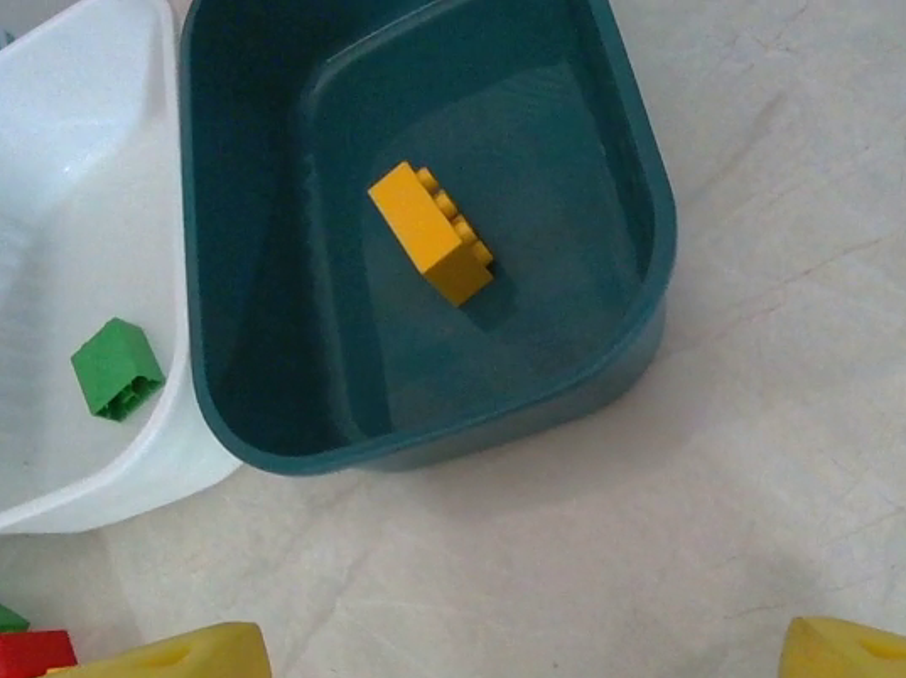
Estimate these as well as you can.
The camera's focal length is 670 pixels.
Input: Which half of the picture (left or right) would you mask so that the green lego at pixel 117,368 stays visible?
Output: right
Input: If the red lego at pixel 10,656 gets towed away from the middle of the image, which side goes first, right or left?
Output: left
Input: Suppose the planner flips the frame vertically. Which side, right or left, holds the red lego at pixel 10,656?
Output: left
